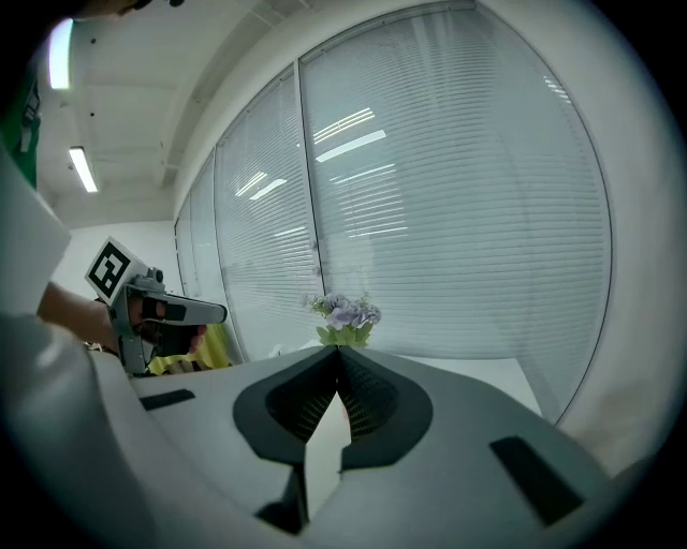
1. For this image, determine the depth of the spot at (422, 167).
Estimated at 0.427 m.
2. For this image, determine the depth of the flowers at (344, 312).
Estimated at 0.314 m.
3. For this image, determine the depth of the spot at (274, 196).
Estimated at 0.745 m.
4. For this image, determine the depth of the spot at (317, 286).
Estimated at 0.685 m.
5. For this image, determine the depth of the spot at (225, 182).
Estimated at 1.018 m.
